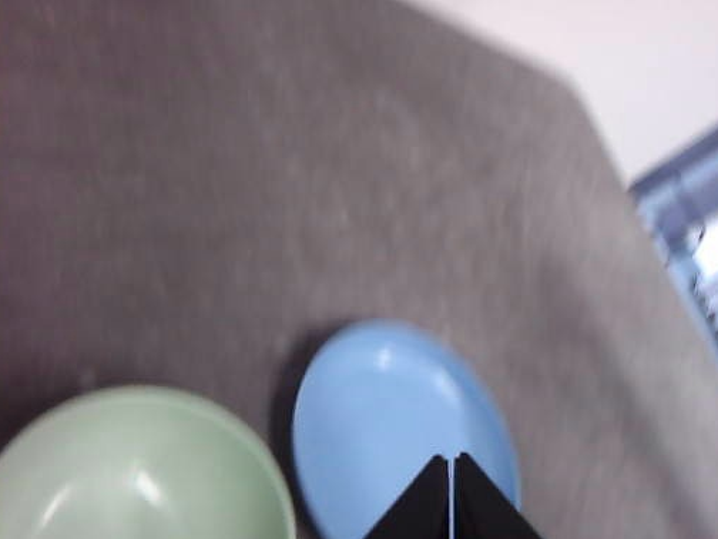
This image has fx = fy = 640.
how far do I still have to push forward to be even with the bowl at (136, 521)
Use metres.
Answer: 0.168 metres
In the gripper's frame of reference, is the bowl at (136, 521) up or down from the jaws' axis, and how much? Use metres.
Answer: 0.140 metres down
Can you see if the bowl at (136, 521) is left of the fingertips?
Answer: yes
